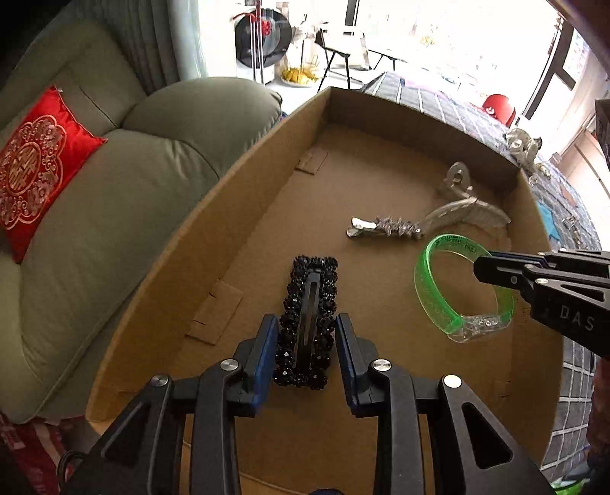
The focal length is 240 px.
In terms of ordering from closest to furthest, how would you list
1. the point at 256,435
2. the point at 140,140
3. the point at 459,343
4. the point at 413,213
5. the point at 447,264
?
the point at 256,435, the point at 459,343, the point at 447,264, the point at 413,213, the point at 140,140

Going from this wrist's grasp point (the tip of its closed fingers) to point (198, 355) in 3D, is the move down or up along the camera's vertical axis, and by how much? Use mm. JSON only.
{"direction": "down", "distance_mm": 20}

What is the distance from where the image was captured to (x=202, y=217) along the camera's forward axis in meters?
0.108

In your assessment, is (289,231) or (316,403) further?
(289,231)

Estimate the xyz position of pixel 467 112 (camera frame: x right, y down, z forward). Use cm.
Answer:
(37.2, -34.4, 36.8)

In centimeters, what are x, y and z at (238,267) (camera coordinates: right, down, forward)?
(-4.5, 0.5, 14.6)

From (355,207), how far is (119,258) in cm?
34.5

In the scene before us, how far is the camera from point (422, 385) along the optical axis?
6.4 centimetres

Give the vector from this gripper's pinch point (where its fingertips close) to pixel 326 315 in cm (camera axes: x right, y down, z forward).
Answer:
(1.0, -0.6, -1.0)

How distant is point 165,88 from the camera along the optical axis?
445 mm

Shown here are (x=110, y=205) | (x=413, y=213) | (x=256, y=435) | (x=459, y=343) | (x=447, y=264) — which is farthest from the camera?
(x=110, y=205)

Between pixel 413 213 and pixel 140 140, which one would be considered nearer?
pixel 413 213

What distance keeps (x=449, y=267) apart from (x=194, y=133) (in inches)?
16.84

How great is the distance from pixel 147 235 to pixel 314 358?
1.090 feet

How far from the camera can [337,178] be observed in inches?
7.57

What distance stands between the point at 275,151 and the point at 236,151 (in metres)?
0.276

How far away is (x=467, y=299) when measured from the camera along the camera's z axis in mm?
145

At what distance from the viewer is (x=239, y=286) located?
140 millimetres

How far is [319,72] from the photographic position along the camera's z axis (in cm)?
150.4

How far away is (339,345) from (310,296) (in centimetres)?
3.9

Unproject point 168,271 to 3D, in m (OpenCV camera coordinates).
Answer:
(-0.064, 0.005, 0.095)

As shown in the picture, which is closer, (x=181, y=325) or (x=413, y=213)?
(x=181, y=325)

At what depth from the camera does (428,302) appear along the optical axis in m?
0.115

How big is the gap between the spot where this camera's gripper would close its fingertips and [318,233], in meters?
0.064

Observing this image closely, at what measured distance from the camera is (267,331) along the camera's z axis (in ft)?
0.311

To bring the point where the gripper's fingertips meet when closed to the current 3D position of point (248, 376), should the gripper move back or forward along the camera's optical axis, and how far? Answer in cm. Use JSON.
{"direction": "back", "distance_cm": 6.2}

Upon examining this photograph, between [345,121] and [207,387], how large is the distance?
0.887 ft
